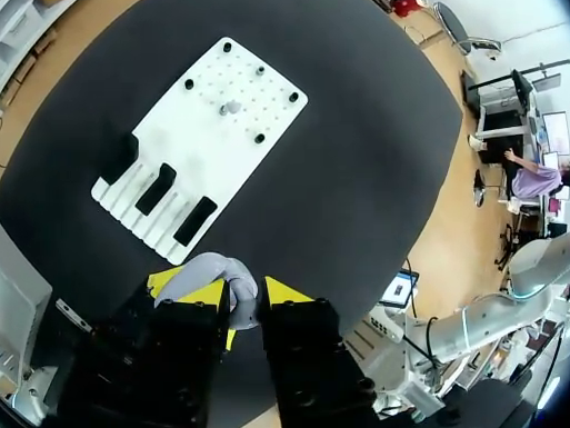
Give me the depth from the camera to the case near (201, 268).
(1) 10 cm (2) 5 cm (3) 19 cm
(1) 10 cm
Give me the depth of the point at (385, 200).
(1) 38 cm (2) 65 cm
(1) 38 cm
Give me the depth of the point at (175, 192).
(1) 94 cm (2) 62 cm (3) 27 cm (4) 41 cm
(3) 27 cm
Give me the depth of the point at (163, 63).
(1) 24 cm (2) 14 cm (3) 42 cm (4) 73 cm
(1) 24 cm
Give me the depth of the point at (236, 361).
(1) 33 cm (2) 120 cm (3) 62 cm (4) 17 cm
(1) 33 cm
